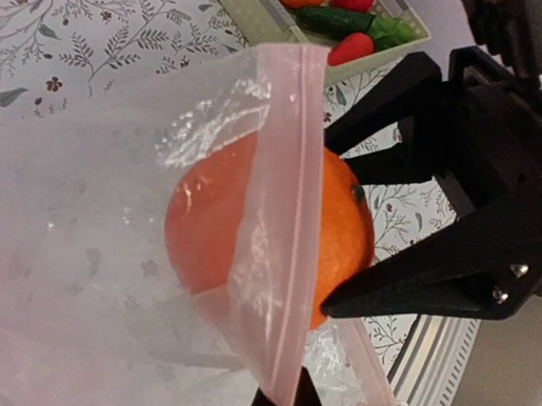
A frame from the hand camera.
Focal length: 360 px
Distance from camera to the dark green cucumber at pixel x=342, y=22 minus distance to the orange at pixel x=345, y=229: what is it in millimeters? Say it as you would aloud.
Three hundred fifty-one millimetres

From the camera, how far is the point at x=101, y=28 in millimeters? Say it as you would aloud.
Three hundred thirty millimetres

what is distance between the dark green cucumber at pixel x=342, y=22 and the orange at pixel x=345, y=229
Use millimeters. Say it as you would aloud.
Four hundred forty-seven millimetres

